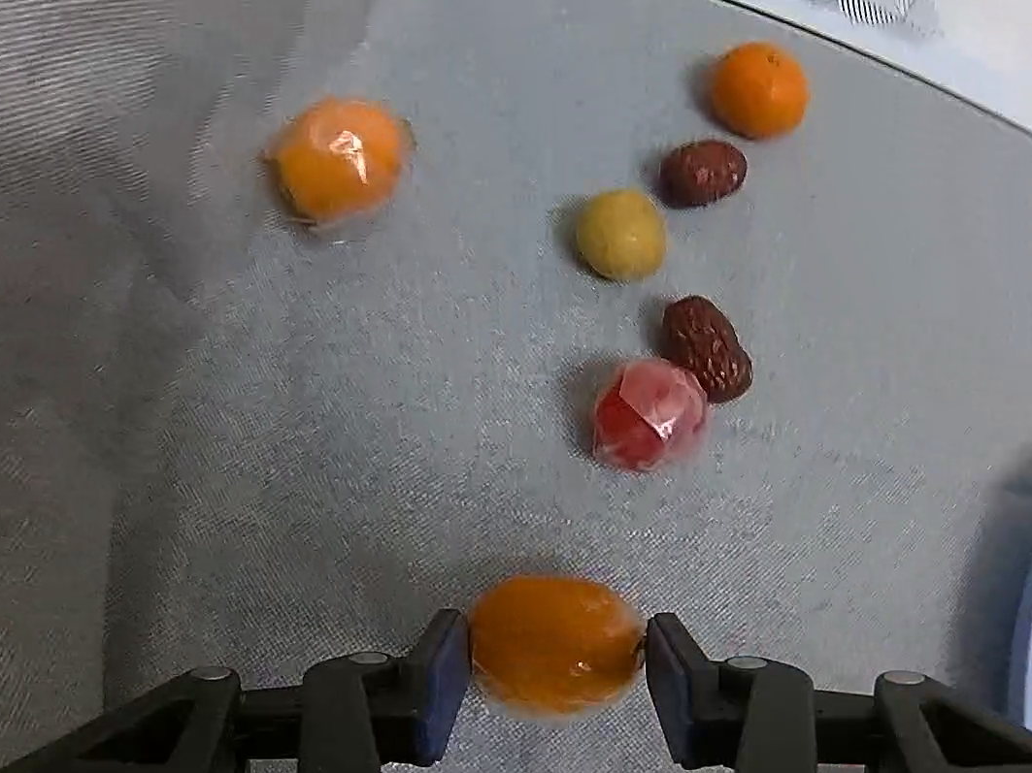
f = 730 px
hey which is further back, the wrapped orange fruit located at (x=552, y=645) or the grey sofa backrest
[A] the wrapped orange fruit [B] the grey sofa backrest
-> [A]
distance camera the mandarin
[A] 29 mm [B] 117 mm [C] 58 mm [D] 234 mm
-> [D]
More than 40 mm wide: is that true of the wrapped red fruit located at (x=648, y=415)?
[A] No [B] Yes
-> [A]
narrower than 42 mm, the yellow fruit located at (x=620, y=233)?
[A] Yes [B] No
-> [A]
